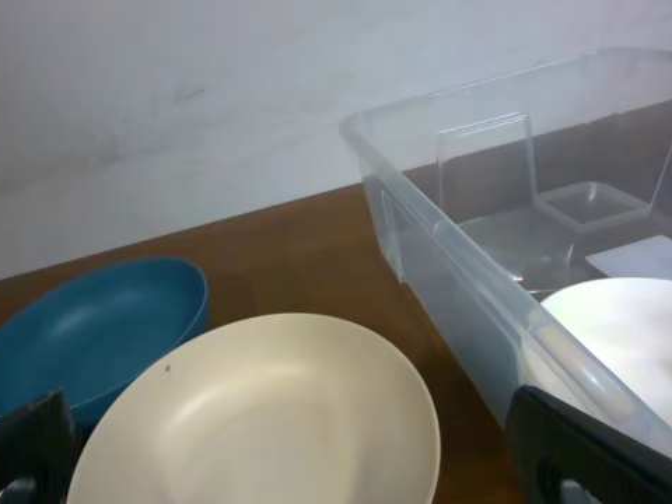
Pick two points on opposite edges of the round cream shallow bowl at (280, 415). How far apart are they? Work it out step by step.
Physical size ≈ 19.5 cm
Edge pixels: (109, 408), (433, 408)
Apparent size = 433 - 109 = 324 px
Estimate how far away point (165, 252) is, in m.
0.579
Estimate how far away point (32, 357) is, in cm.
42.0
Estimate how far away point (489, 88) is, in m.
0.419
